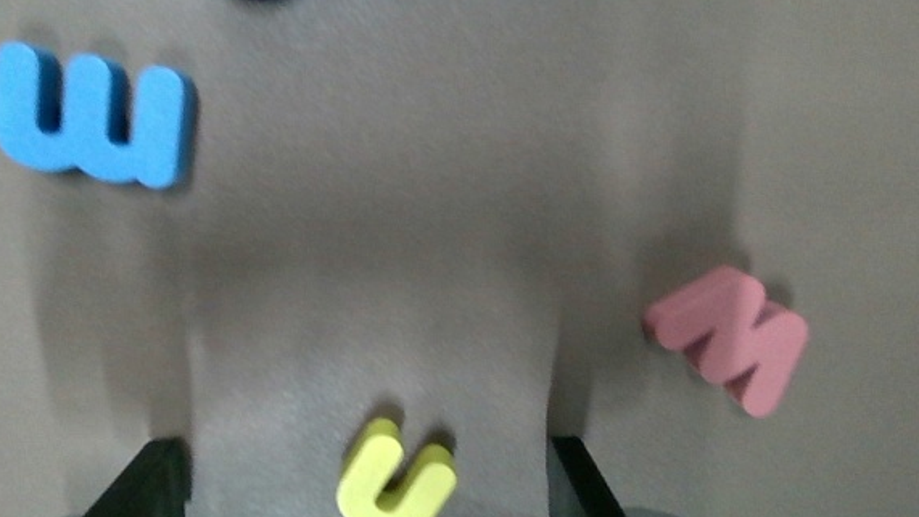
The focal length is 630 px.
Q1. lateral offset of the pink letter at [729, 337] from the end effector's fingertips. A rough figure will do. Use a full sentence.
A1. Relative to the jaws, the side-to-side position of the pink letter at [729, 337] is 8 cm right.

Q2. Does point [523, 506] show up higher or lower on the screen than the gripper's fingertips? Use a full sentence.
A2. In the 2D image, point [523, 506] appears lower than the gripper's fingertips.

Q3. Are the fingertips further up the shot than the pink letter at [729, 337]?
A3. No.

